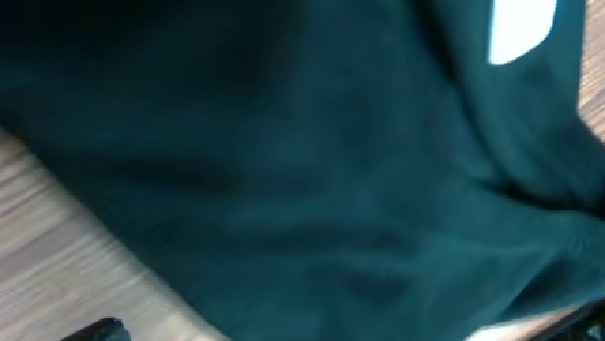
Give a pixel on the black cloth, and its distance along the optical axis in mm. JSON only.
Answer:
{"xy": [315, 145], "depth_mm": 166}

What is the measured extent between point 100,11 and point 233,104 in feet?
0.146

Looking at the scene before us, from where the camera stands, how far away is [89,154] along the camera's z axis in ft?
0.488

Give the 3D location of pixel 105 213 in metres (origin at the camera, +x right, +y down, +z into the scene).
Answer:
(-0.070, 0.016, 0.165)

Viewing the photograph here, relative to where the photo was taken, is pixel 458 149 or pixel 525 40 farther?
pixel 458 149

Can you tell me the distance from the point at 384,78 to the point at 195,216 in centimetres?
8.6

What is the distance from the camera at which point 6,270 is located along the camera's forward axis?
176mm

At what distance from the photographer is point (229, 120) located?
15.1 centimetres

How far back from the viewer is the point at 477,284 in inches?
9.54

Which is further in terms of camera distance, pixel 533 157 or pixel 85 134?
pixel 533 157

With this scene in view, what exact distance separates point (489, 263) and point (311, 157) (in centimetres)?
13.1

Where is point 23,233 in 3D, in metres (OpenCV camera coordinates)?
(-0.101, 0.023, 0.169)

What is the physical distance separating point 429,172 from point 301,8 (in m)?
0.091

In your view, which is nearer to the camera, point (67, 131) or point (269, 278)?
point (67, 131)

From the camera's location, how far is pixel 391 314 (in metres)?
0.239

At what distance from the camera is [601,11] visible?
179 mm

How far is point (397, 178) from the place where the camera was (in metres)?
0.187

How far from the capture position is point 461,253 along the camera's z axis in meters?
0.220
